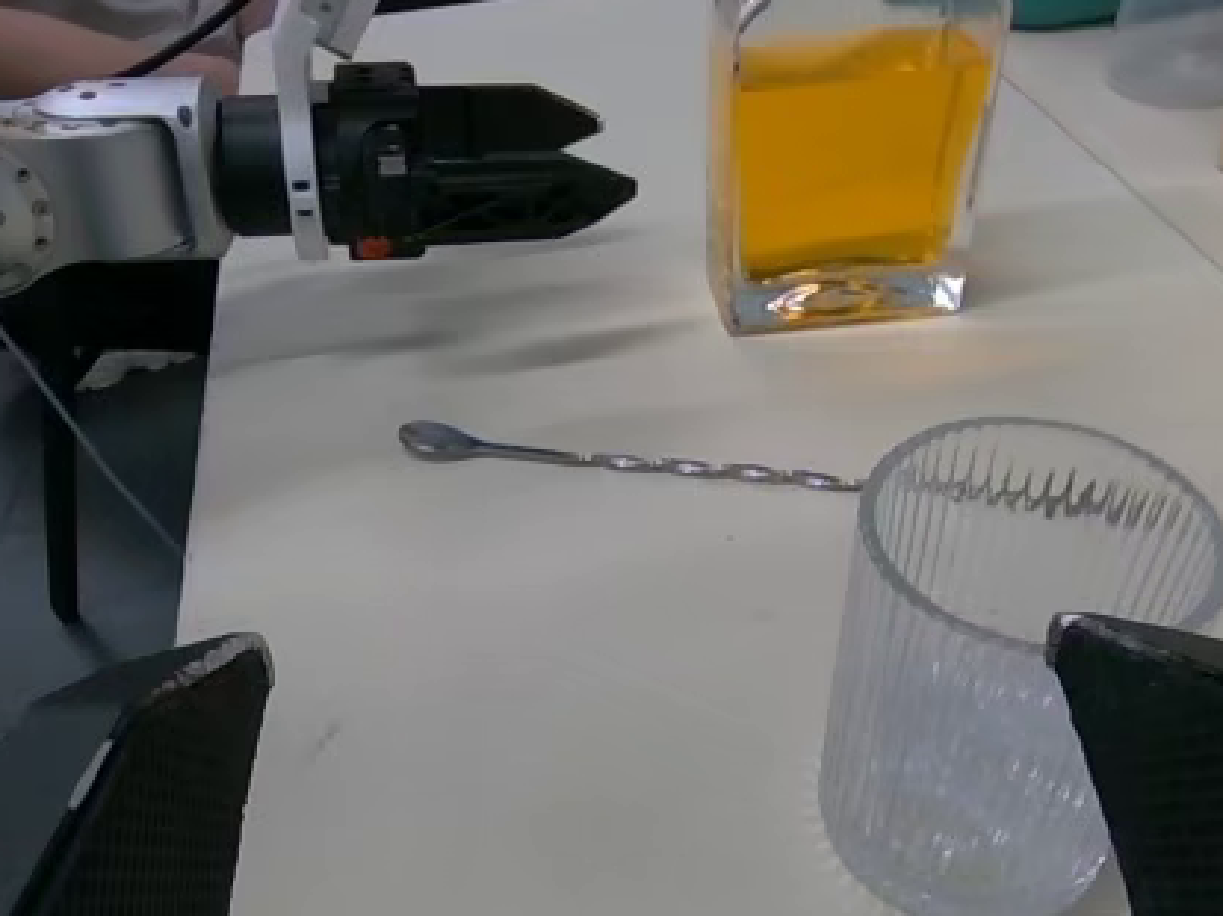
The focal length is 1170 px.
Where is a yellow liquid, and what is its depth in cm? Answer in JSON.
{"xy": [852, 131], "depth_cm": 39.0}
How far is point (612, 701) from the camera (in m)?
0.312
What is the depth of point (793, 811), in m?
0.286
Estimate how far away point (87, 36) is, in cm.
95.0
